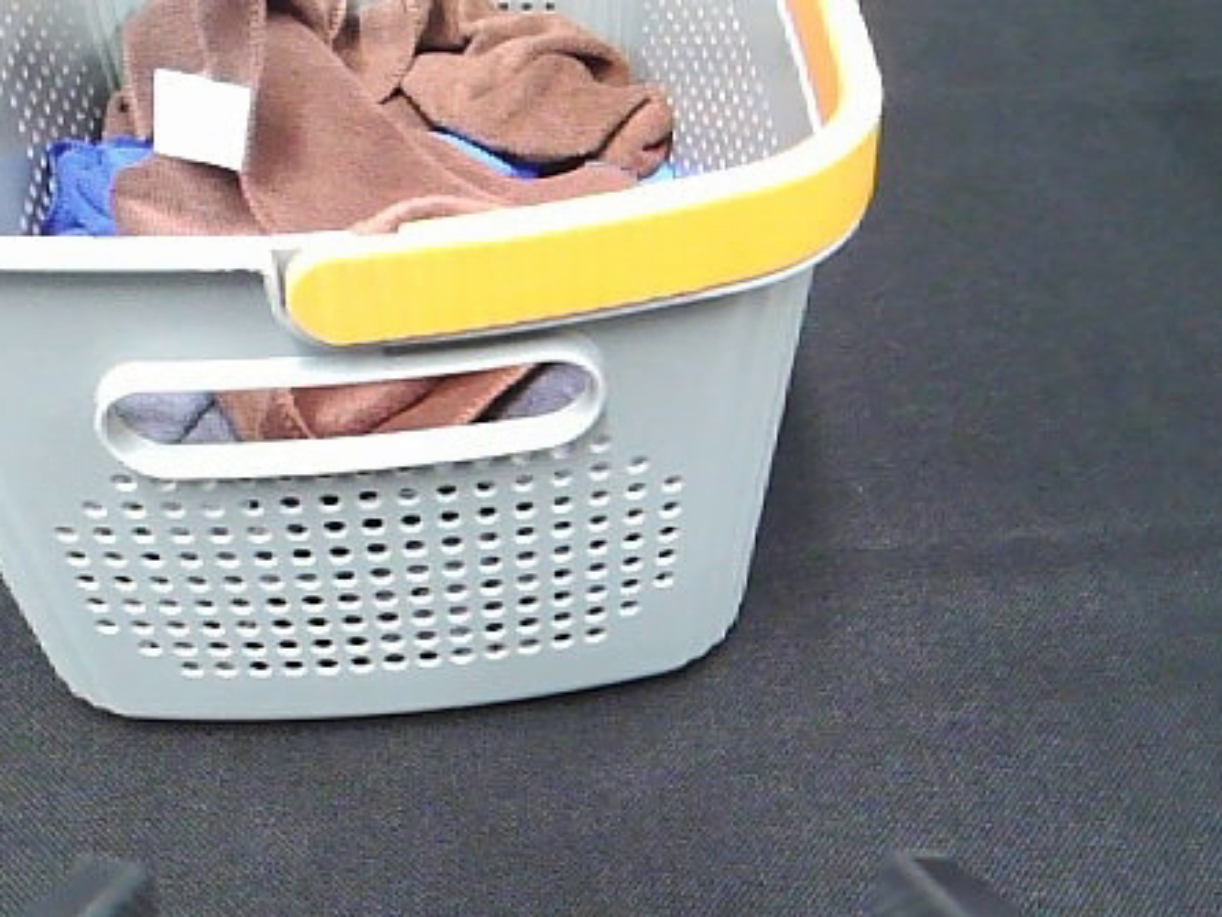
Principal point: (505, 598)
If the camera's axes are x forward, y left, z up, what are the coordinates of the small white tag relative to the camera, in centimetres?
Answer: (44.8, 10.0, 15.9)
